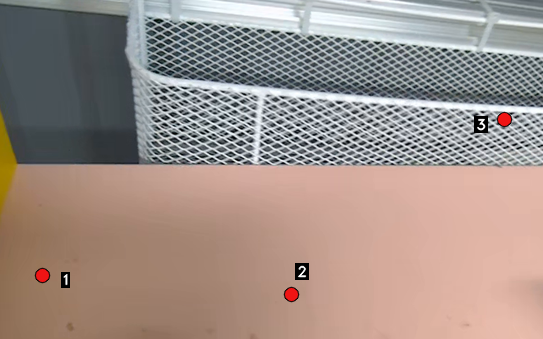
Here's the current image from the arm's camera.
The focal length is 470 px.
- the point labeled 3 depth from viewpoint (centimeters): 28
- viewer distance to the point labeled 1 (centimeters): 21
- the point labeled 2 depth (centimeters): 21
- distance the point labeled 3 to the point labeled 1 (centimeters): 26
